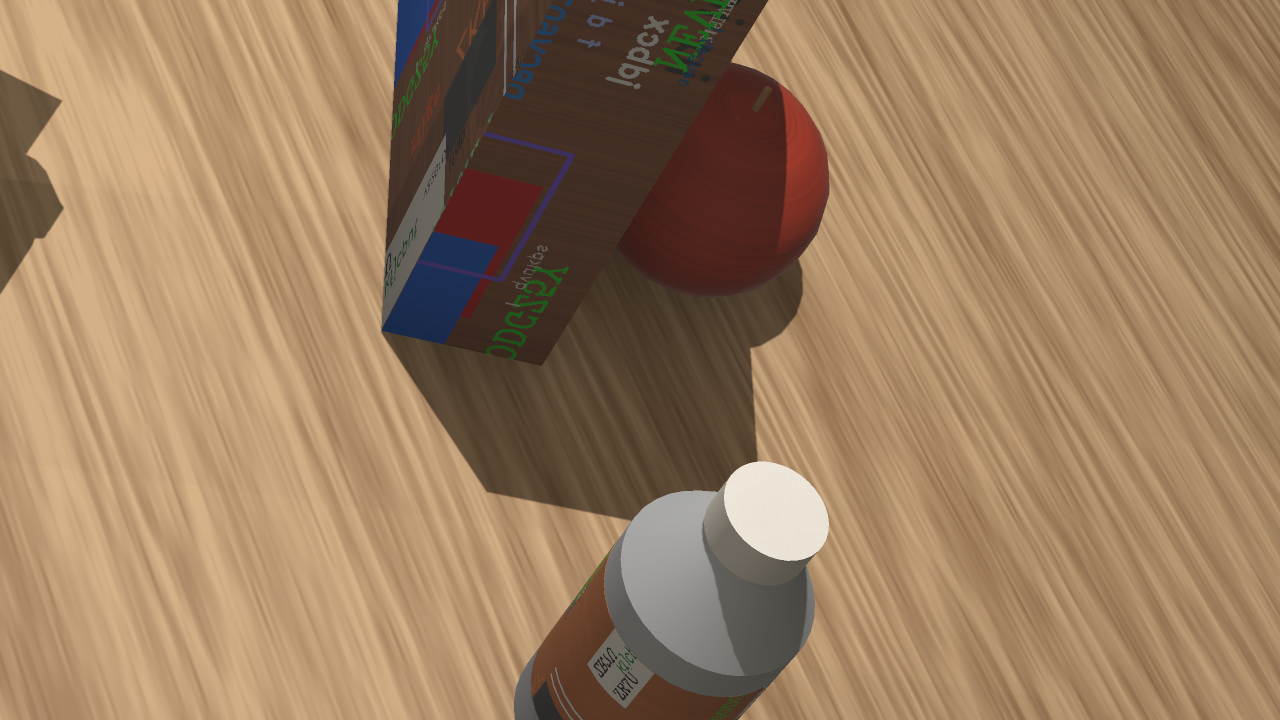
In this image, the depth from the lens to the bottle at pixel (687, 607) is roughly twenty-five inches.
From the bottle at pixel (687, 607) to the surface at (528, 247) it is six inches.
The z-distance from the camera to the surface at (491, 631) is twenty-eight inches.
